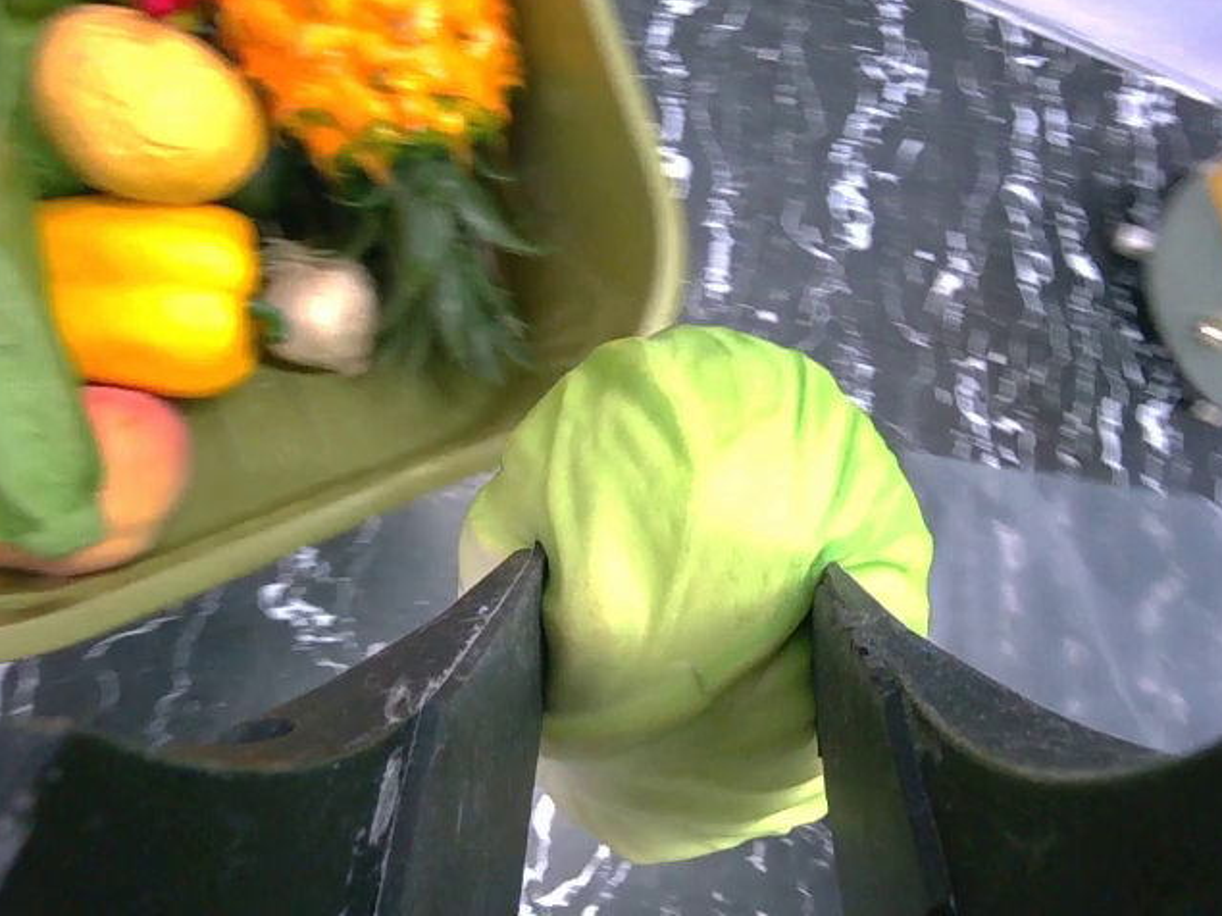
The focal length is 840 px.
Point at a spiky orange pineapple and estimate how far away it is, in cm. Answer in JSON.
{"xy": [380, 68], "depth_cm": 26.4}
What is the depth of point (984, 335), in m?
0.577
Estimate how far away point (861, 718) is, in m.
0.091
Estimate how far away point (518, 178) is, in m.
0.331
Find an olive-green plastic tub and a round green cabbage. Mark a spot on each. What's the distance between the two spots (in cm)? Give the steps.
Olive-green plastic tub: pixel (324, 449), depth: about 35.1 cm
Round green cabbage: pixel (697, 478), depth: about 13.2 cm
Offset across the image: about 15.6 cm
Depth offset = 35.1 - 13.2 = 21.9 cm
Straight-line distance = sqrt(offset across the image^2 + depth offset^2) = sqrt(15.6^2 + 21.9^2) = 26.9 cm
